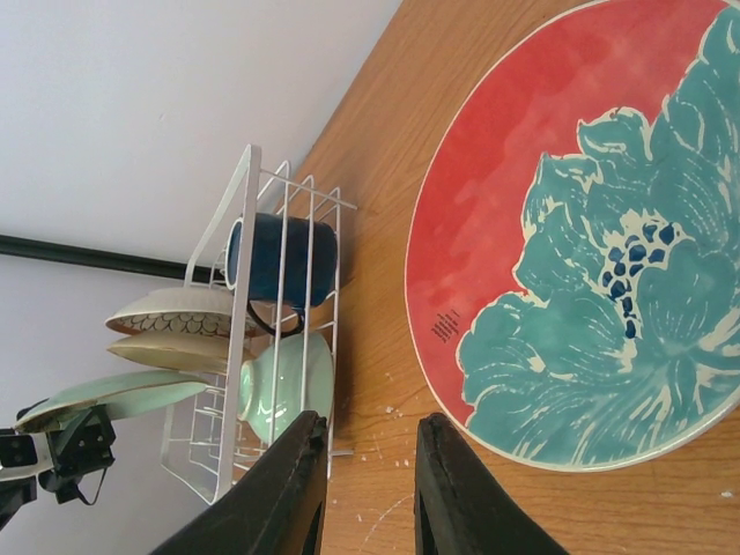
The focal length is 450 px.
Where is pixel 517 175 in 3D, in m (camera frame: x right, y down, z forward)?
(0.083, -0.056, 0.254)

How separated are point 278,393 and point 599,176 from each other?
29.3 centimetres

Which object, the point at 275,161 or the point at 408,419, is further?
the point at 275,161

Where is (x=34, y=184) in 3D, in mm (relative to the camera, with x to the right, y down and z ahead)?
(-527, -143, 703)

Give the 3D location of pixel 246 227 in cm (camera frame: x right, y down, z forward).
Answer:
(-10.3, -4.1, 38.1)

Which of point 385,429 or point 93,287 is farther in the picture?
point 93,287

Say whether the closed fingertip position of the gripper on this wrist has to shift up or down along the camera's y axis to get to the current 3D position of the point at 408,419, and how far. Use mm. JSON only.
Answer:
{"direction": "down", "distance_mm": 72}

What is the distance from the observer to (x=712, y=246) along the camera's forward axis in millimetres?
158

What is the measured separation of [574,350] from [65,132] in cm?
67.9

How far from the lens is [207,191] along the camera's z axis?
0.746m

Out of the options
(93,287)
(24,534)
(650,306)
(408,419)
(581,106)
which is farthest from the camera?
(93,287)

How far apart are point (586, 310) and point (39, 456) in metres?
0.639

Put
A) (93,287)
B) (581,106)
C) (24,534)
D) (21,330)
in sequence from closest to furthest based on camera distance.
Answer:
(581,106), (24,534), (21,330), (93,287)

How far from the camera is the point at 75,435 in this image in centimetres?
54.7

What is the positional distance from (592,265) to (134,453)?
35.84 inches

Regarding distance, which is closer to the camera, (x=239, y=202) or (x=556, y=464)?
(x=556, y=464)

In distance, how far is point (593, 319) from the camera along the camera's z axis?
0.198 meters

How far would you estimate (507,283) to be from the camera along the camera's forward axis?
0.248 m

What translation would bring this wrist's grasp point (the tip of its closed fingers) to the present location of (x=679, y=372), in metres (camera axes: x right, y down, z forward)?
(0.107, 0.002, 0.061)

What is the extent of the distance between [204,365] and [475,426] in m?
0.378

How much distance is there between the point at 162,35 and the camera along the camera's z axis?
1.568 ft

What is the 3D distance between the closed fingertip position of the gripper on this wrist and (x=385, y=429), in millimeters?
272

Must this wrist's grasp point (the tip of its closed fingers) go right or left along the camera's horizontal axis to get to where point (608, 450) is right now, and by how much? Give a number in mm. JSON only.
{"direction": "right", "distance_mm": 88}

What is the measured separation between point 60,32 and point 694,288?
1.961 feet

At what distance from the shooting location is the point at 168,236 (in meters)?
0.875

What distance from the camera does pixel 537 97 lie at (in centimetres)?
24.1

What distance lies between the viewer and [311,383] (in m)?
0.383
